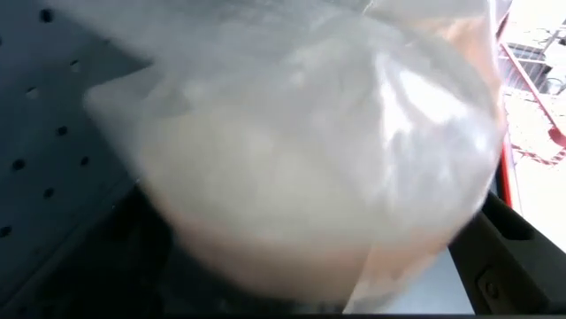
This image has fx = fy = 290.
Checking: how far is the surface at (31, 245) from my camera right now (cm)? Estimated at 16.4 cm.
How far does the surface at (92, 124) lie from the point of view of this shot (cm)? It's roughly 17.5 cm from the lens.
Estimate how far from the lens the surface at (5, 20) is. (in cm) Roughly 12.9 cm from the viewpoint.
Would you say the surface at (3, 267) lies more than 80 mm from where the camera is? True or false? true
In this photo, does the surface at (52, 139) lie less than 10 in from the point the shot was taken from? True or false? true
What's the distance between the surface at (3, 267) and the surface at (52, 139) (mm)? Just about 74 mm.
